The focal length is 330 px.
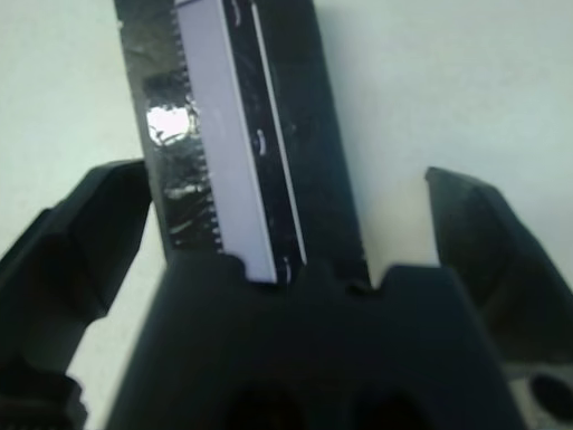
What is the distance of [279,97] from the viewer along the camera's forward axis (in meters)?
0.09

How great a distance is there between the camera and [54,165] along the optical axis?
4.99 inches

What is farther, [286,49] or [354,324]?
[286,49]

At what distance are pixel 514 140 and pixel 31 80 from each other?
0.606ft

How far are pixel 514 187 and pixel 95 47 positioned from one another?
0.545ft

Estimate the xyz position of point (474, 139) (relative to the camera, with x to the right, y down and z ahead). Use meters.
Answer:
(0.067, -0.027, 0.117)

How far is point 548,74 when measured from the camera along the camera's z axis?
0.377ft

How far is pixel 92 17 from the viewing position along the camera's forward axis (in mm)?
127

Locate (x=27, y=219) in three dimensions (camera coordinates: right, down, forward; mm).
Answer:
(-100, 2, 127)

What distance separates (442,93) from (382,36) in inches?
1.21

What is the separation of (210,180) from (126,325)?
0.07m

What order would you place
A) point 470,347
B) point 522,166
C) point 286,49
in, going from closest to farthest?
point 470,347
point 286,49
point 522,166

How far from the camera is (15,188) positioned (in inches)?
5.02

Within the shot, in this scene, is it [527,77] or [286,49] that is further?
[527,77]

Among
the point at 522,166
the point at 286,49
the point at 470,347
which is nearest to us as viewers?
the point at 470,347

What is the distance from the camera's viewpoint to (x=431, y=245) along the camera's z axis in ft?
0.38

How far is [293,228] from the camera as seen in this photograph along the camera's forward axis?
0.310ft

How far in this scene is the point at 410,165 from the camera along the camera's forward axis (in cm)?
11.8

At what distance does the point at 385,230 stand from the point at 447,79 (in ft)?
0.20

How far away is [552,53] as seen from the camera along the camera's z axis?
11.5 cm

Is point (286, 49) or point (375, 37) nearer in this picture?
point (286, 49)

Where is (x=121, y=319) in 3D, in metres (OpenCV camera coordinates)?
(-0.061, 0.039, 0.124)
